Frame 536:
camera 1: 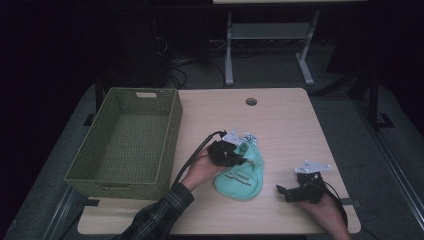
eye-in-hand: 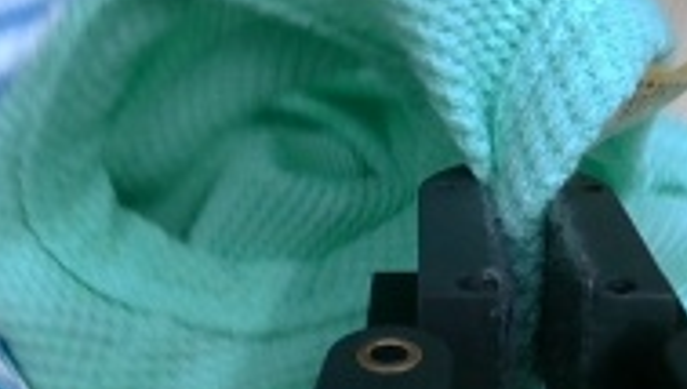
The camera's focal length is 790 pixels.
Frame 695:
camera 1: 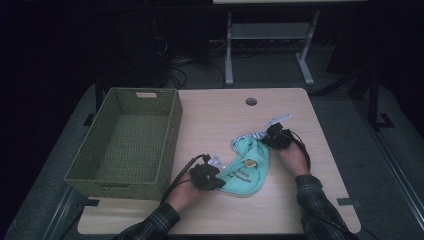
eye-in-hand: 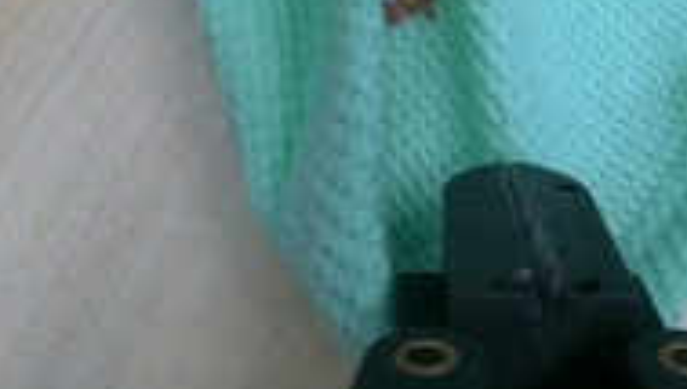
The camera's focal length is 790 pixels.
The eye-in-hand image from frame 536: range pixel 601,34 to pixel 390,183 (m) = 0.057
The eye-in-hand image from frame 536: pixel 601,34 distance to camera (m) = 0.101
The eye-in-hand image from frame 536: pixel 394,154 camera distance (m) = 0.148
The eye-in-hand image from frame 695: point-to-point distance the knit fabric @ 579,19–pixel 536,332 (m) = 0.051
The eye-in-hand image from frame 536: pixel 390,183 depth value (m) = 0.148
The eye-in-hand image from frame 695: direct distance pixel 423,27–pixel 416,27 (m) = 0.001
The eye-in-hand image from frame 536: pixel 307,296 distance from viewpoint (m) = 0.144
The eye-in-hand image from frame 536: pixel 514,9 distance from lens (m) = 0.103
